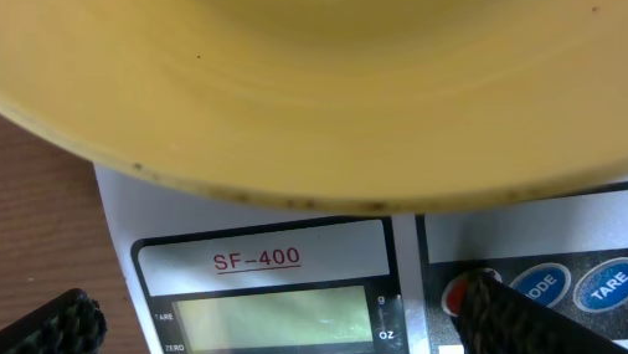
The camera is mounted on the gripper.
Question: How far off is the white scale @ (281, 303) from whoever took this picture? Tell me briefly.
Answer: The depth is 4.1 inches.

